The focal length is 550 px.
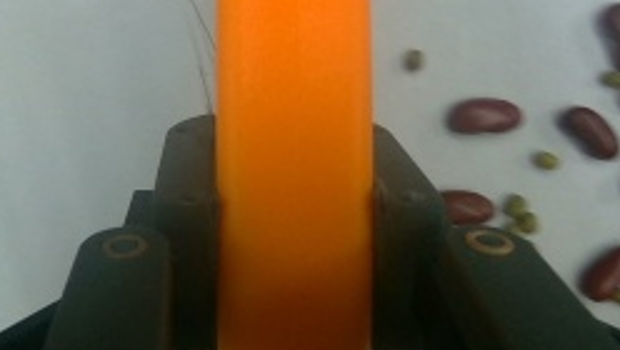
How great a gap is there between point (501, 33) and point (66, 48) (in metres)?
0.117

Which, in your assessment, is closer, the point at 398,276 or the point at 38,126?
the point at 398,276

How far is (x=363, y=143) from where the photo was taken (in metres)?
0.065

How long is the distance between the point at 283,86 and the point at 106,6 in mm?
108

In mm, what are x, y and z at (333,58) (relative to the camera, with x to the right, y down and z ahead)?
(3, -14, 64)

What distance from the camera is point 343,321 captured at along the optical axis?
0.065 meters

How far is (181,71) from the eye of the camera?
5.77 inches

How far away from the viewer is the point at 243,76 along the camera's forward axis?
6.3 centimetres

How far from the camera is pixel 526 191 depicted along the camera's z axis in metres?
0.141

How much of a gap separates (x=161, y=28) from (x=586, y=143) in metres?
0.112

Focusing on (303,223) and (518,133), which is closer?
(303,223)

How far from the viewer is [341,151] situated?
6.4 centimetres

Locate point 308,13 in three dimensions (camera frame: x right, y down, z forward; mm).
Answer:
(0, -19, 64)

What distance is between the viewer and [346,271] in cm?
6.5

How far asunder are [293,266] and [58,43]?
121 mm

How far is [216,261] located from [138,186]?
0.093 metres

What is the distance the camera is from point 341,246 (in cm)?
6.5

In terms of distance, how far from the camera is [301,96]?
63 mm

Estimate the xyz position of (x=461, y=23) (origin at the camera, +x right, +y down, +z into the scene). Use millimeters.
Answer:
(37, -38, 142)

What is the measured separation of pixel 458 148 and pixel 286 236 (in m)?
0.089

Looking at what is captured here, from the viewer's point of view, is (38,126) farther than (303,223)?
Yes
